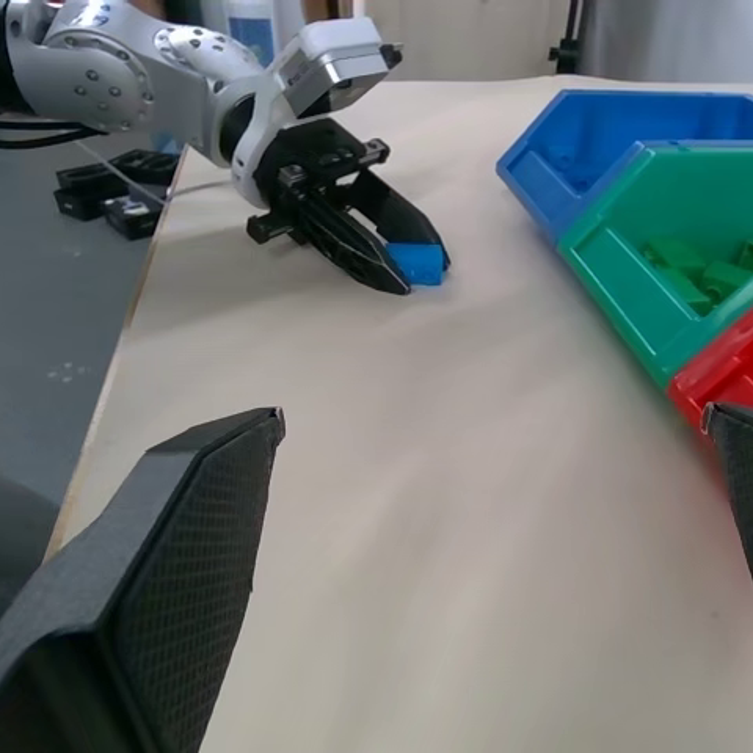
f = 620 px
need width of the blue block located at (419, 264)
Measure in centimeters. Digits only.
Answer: 2.5
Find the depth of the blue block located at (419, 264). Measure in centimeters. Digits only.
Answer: 33.1
